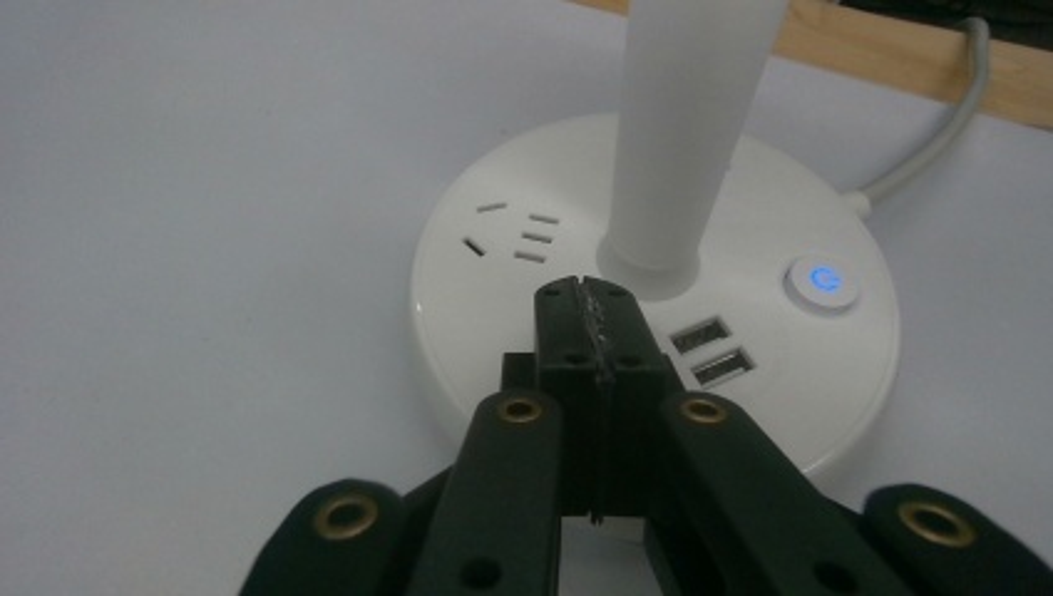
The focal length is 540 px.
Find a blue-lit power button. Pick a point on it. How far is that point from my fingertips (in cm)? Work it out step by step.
Where the fingertips would meet: pixel (568, 329), depth ≈ 11.2 cm
Blue-lit power button: pixel (820, 281), depth ≈ 12.3 cm
Ahead = object depth − fingertip depth = 12.3 − 11.2 = 1.1 cm
Right of the fingertips ≈ 5.8 cm
Down from the fingertips ≈ -1.0 cm
Total distance = √(ahead² + right² + down²) = √(1.1² + 5.8² + (-1.0)²) = 6.0 cm
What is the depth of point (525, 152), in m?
0.152
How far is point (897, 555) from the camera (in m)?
0.052
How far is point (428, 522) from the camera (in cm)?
6.2
